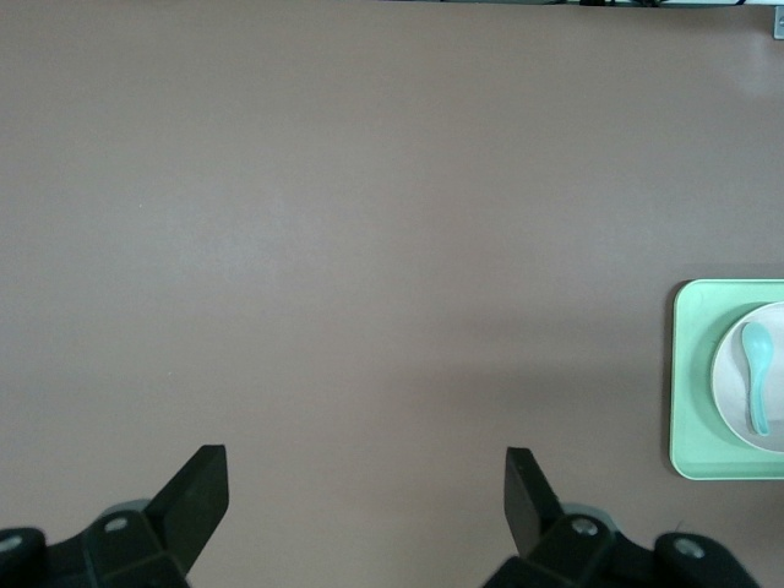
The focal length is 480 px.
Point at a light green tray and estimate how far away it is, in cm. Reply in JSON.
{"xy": [706, 452], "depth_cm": 62.8}
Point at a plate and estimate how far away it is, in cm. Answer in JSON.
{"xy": [730, 366], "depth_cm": 61.9}
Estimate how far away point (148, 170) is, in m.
0.599
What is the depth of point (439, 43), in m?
0.606
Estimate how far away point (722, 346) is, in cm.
61.4
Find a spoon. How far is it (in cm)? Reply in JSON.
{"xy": [757, 342], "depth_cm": 61.0}
